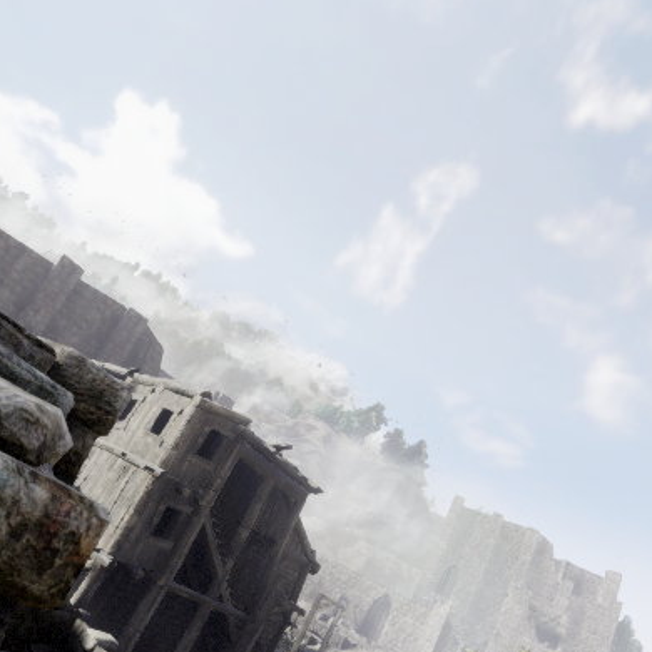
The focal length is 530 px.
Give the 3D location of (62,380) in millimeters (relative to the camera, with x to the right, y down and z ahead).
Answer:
(-2057, 457, 4126)

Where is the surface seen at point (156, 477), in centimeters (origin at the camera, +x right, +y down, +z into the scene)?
(-517, 471, 1571)

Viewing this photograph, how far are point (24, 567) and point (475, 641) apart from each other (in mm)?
63069

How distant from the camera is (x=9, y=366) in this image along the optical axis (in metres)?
2.67

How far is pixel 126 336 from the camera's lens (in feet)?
100

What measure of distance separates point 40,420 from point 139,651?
19.8 metres

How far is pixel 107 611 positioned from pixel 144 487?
522cm

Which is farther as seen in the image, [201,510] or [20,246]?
[20,246]

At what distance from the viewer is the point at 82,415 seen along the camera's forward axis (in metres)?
4.24

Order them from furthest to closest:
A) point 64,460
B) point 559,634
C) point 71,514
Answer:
point 559,634 > point 64,460 > point 71,514

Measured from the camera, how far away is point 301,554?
24.4 metres

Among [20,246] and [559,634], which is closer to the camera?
[20,246]

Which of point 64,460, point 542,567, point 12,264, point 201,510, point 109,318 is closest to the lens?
point 64,460

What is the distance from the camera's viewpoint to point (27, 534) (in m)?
1.94

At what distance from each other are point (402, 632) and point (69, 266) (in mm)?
37020

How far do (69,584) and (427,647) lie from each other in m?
46.6

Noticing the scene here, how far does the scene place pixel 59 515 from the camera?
2030mm

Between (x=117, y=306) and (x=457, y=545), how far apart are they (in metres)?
50.6

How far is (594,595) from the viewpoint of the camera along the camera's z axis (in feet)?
209

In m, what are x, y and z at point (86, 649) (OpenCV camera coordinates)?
(-6.23, 8.44, 12.75)

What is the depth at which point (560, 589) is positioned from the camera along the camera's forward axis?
5689 cm

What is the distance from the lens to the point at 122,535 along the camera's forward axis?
15.0 m

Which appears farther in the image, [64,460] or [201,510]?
[201,510]
